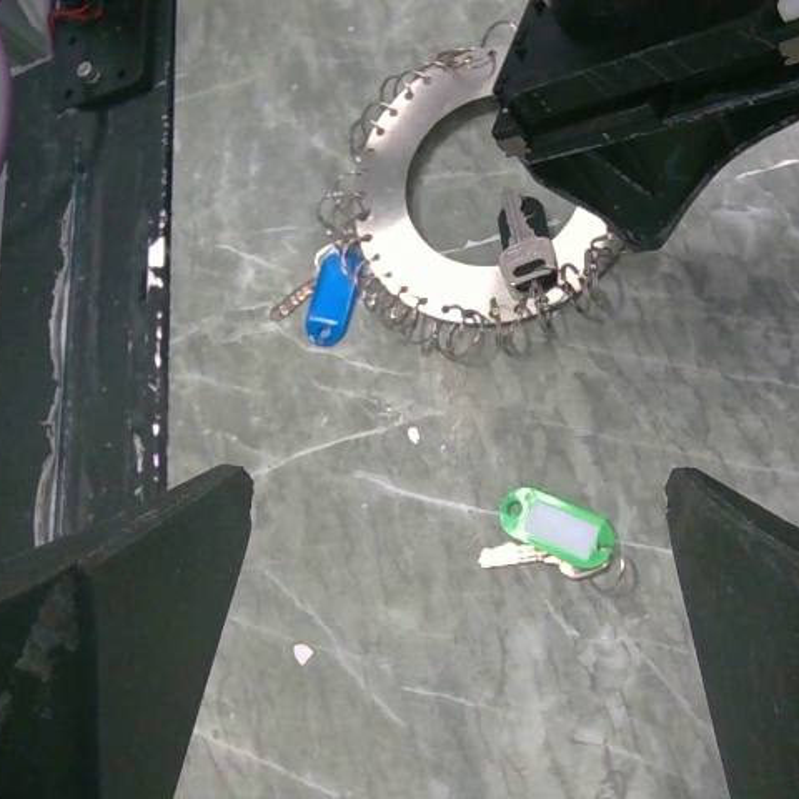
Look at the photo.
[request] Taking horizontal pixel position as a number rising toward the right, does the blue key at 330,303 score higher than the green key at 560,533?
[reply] No
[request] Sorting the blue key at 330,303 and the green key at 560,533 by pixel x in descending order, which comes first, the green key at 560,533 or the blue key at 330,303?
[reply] The green key
